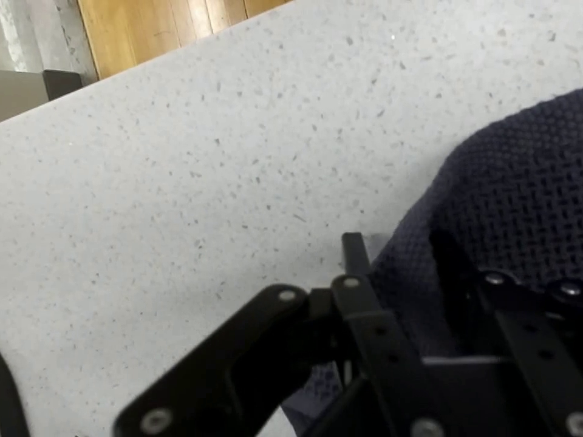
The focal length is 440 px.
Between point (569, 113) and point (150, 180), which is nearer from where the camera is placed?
point (569, 113)

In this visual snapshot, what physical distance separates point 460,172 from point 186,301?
161mm

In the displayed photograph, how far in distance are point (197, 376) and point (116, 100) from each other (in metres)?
0.192

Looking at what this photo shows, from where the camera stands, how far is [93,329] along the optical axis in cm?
29.3

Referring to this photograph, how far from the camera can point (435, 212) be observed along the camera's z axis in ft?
0.526

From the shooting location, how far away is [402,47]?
0.165 meters

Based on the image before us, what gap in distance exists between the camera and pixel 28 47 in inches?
63.09

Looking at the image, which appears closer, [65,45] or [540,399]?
[540,399]

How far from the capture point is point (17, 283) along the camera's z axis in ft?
1.061

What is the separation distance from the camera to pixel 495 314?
9.9cm

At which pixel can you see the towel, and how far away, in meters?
[580, 189], 0.144 meters

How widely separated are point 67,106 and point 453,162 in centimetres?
21.8

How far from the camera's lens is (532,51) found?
145mm

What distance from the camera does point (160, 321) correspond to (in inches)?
10.28

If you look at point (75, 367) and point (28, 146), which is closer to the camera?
point (28, 146)

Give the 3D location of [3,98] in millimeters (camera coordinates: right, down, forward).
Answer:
(-824, -346, 1317)

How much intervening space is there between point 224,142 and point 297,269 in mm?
70

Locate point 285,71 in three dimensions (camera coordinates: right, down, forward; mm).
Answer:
(-2, -63, 190)
